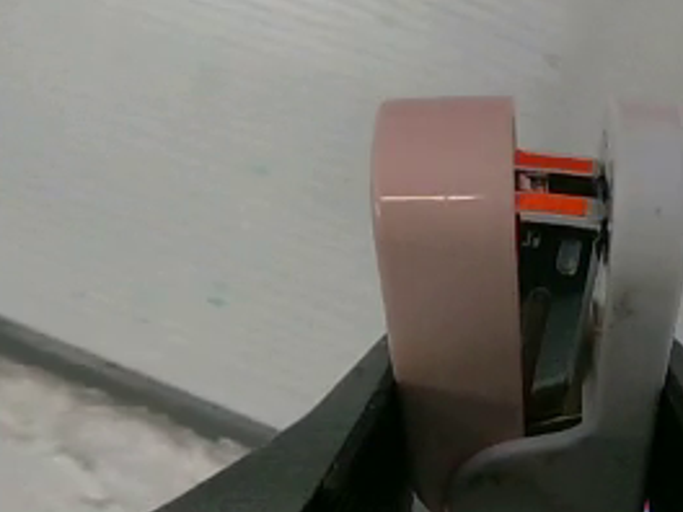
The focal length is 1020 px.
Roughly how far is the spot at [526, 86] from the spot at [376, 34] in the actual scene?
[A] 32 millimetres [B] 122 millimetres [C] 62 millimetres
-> A
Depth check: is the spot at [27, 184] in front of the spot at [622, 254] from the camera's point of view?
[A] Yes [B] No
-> B
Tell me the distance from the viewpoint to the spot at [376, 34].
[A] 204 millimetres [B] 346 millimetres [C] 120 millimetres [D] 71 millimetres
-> A
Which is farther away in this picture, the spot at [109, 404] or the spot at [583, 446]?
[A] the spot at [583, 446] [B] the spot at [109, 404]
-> B
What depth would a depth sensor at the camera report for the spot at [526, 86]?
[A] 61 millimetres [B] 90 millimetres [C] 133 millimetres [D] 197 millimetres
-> D
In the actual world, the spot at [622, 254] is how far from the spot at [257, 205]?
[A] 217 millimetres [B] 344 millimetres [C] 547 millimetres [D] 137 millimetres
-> D
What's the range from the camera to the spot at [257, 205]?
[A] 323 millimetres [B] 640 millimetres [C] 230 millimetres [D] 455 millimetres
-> C
